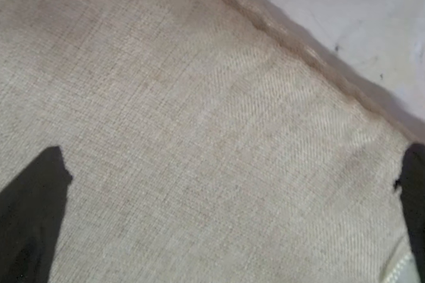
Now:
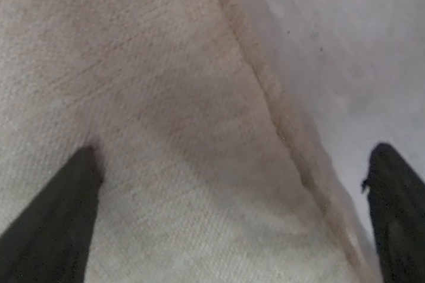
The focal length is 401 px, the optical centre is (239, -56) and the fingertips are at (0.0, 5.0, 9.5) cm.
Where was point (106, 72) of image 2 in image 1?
[94, 13]
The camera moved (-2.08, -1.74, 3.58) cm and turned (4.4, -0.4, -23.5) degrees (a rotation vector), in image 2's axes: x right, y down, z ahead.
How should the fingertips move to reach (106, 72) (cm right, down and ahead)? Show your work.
In image 1: (94, 13)
Lens distortion: small
With the camera's turn undone = (94, 13) rotated by (-4.4, 0.4, 23.5) degrees = (74, -20)
Disparity in y = -20 - 72 = -92 px
Pixels from centre = -20 - (-56) = 36 px
Depth = (focal length × move down - pixels from centre × move ahead) / disparity = (401 × (-1.74) - 36 × 3.58) / (-92) = (-697.74 - 128.88) / (-92) = -826.62 / (-92) = 9.0 cm
Right of the camera ≈ -3.0 cm
Down from the camera ≈ 2.7 cm
From the fingertips = (right, down, depth) - fingertips = (-3.0, 2.7, 9.0) - (0.0, 5.0, 9.5) = (-3.0, -2.3, -0.5) cm
Between the fingers? no
